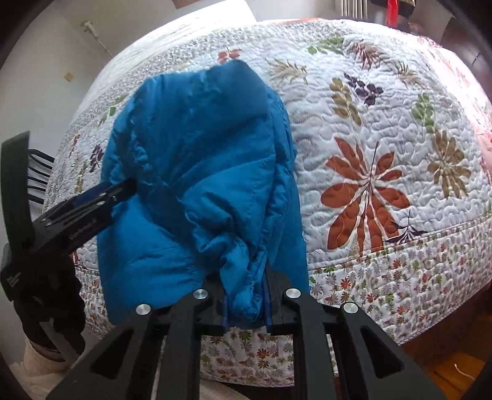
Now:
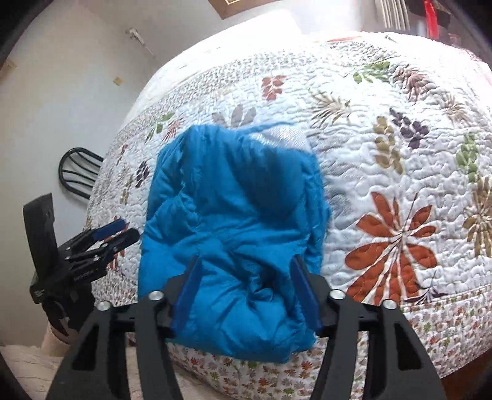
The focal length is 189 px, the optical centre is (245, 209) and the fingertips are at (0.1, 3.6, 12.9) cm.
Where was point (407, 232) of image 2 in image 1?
[374, 176]
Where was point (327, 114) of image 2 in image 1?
[284, 76]
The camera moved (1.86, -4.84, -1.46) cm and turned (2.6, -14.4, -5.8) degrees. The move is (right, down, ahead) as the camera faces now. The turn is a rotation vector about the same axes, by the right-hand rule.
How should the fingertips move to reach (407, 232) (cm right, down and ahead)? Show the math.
Match in image 1: (374, 176)
Lens distortion: too large to triangulate
Depth by eye ≈ 18.7 cm
Right of the camera ≈ 22.1 cm
Down from the camera ≈ 3.2 cm
From the fingertips = (right, down, depth) − fingertips = (22.1, 3.2, 18.7) − (0.1, 3.6, 12.9) = (22.0, -0.4, 5.8) cm
Would closing now pinch that exact spot? no
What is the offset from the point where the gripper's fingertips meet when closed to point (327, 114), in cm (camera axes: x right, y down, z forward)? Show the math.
Match in image 1: (284, 76)
Lens distortion: too large to triangulate
Depth by eye ≈ 24.4 cm
Right of the camera ≈ 12.5 cm
Down from the camera ≈ -14.6 cm
From the fingertips = (right, down, depth) − fingertips = (12.5, -14.6, 24.4) − (0.1, 3.6, 12.9) = (12.4, -18.2, 11.5) cm
Would closing now pinch that exact spot? no
